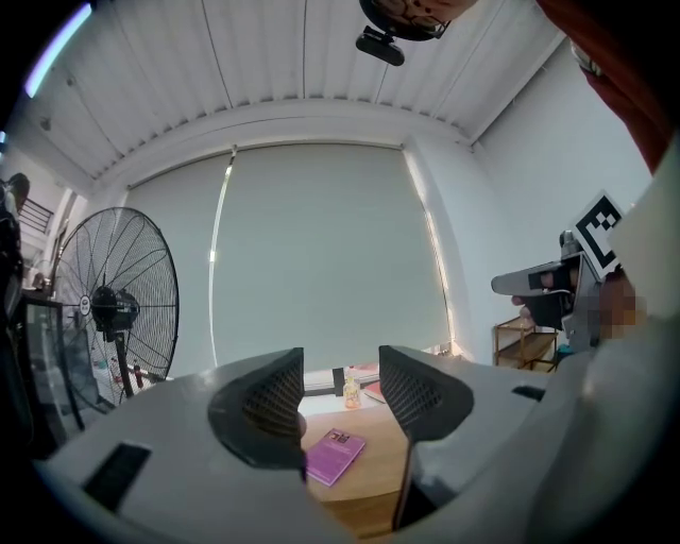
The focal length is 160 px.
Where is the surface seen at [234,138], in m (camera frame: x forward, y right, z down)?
(1.137, -1.033, -1.291)

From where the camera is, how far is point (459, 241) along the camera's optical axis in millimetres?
1037

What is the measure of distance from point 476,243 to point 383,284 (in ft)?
2.846

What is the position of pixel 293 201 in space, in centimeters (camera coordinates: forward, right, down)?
(116.2, -35.4, -53.2)

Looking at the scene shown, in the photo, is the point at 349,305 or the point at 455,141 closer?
the point at 349,305

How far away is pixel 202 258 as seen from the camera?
3.222ft

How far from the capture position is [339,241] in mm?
1130

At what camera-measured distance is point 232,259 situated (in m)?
1.011

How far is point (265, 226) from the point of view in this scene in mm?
1090

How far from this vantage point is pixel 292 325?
3.184 ft

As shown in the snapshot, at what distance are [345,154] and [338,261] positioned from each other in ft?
3.555

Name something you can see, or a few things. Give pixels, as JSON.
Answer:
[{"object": "purple book", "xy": [334, 454]}]

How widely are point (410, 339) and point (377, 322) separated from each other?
0.953 ft

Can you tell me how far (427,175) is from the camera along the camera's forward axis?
1222 millimetres

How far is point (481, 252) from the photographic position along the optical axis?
105.2 cm

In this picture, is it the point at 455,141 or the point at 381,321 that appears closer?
the point at 381,321

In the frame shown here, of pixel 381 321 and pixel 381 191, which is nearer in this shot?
pixel 381 321

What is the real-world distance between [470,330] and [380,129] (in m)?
1.986
